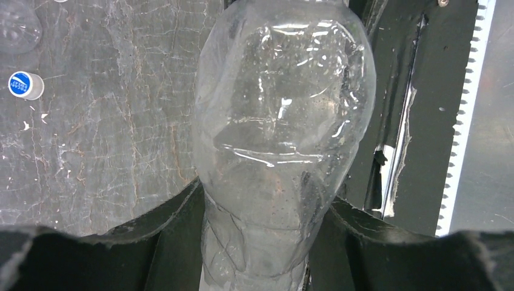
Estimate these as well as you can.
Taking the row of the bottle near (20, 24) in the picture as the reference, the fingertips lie below it.
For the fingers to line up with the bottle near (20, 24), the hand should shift 11 in to the left.
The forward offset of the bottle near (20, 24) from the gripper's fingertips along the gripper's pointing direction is 9 in.
